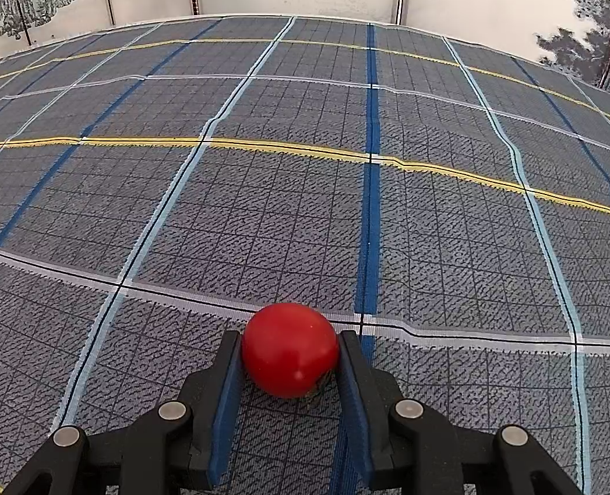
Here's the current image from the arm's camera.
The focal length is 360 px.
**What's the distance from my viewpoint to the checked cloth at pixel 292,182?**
0.188m.

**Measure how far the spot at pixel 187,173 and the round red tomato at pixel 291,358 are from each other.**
0.133m.

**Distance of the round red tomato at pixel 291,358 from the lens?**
0.102m.

